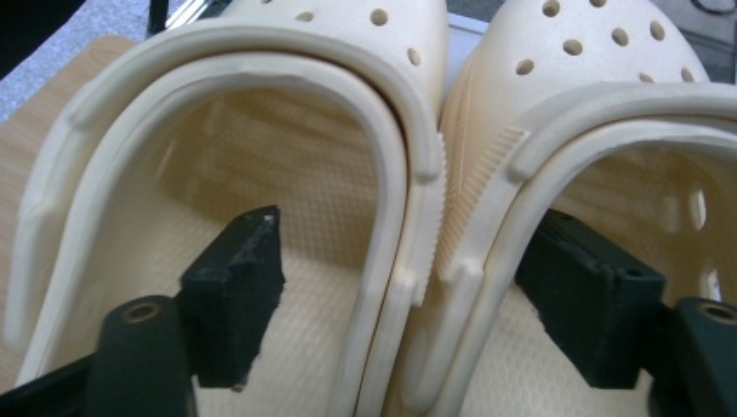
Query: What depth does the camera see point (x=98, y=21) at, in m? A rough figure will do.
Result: Its depth is about 1.25 m.
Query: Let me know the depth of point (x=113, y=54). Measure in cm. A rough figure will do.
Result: It's roughly 42 cm from the lens.
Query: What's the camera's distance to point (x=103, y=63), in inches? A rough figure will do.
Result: 16 in, roughly.
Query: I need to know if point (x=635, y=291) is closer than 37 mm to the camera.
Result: No
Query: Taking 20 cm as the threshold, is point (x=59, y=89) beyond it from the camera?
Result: Yes
